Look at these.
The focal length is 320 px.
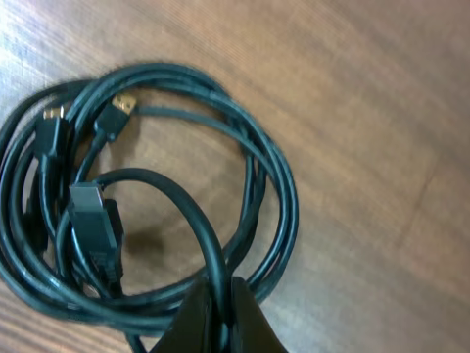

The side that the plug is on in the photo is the left.
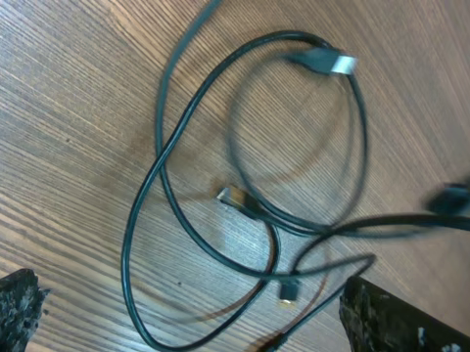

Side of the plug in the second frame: right.
